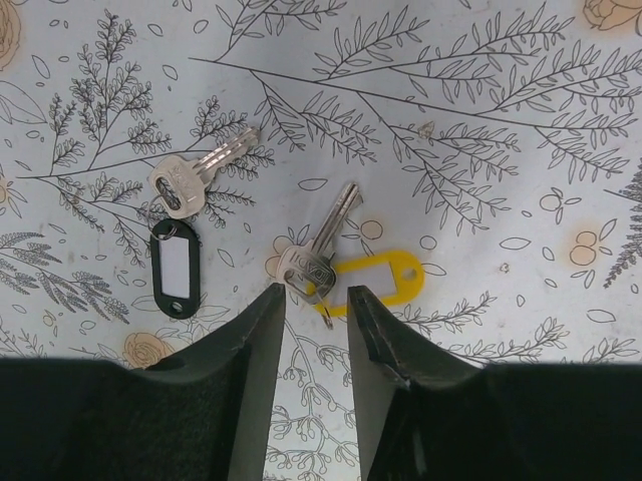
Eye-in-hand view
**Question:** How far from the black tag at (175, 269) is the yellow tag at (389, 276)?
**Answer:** 9.4 centimetres

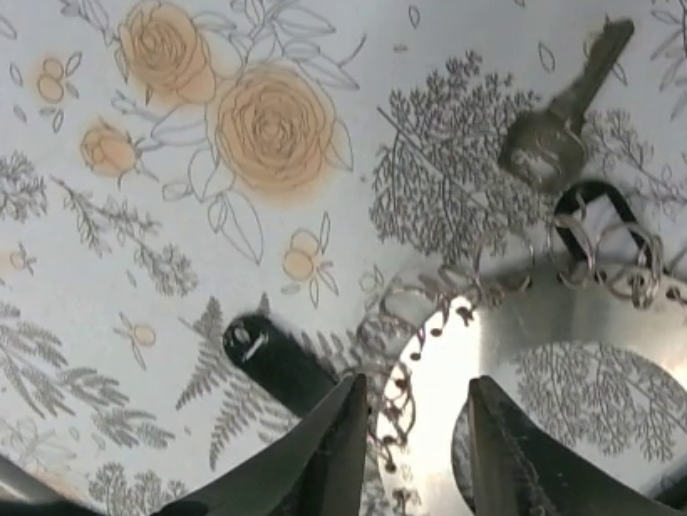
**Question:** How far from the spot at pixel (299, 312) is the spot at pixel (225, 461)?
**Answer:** 7.2 centimetres

